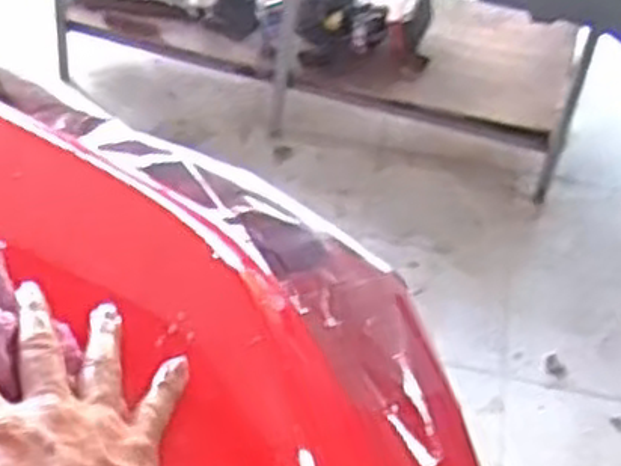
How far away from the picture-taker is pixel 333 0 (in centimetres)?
219.4

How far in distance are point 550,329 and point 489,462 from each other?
1.059 ft

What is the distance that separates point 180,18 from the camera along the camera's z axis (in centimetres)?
222.4

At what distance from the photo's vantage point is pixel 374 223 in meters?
2.001

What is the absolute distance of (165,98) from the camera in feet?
7.329

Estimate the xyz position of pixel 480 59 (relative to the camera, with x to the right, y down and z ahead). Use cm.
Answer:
(35.0, -36.1, 216.7)

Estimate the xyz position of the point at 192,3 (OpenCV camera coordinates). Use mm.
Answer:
(-267, -518, 2302)

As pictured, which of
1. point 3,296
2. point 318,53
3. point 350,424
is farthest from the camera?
point 318,53

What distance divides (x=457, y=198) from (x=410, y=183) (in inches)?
3.58

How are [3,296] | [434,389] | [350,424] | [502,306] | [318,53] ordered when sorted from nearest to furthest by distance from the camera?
[3,296], [350,424], [434,389], [502,306], [318,53]

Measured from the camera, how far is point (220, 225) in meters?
0.693

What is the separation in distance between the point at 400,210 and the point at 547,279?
0.997 ft

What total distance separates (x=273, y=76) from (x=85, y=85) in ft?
1.513

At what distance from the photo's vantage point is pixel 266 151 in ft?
7.145

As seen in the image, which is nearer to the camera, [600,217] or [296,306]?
[296,306]

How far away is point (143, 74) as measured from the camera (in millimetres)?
2248

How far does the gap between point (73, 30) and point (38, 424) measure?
6.212ft

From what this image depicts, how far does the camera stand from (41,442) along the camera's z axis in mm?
462

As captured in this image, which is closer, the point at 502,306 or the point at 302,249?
the point at 302,249

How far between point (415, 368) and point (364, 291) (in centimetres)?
6.0

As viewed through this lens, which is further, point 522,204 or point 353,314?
point 522,204

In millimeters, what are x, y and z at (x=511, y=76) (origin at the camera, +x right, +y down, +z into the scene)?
(403, -316, 2109)

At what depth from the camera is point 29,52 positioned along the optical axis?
88.79 inches
